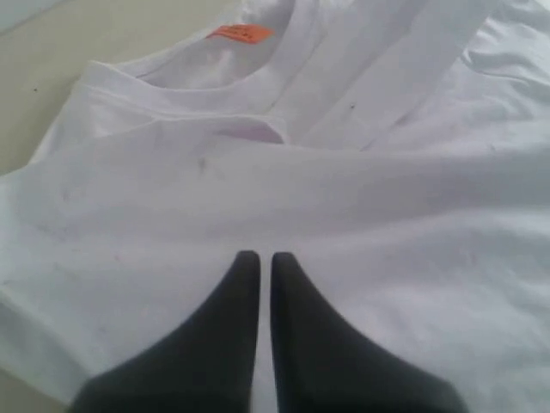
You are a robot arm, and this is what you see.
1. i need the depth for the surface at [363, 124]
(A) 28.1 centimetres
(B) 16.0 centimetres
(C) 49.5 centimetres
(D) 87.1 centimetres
A
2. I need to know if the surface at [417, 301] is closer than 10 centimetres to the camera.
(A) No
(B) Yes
A
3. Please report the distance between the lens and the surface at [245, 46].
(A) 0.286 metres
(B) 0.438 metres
A
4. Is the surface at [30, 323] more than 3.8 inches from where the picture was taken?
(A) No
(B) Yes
B
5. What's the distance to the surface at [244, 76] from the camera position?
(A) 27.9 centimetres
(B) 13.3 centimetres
A
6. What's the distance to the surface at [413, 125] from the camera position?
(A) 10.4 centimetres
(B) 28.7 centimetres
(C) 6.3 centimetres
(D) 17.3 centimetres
B
